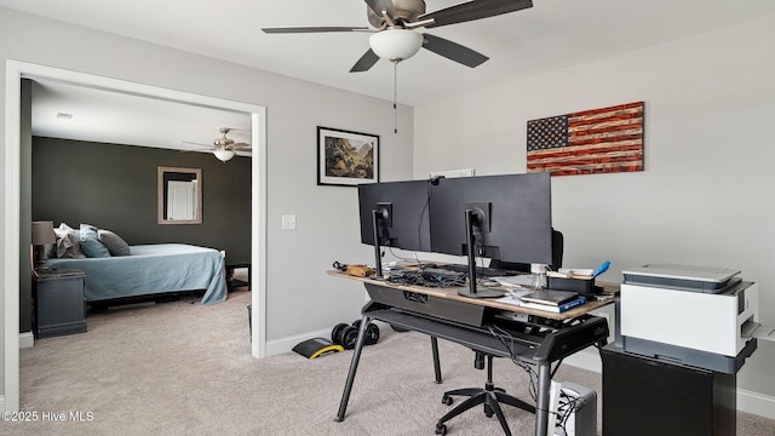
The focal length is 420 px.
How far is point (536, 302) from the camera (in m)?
1.562
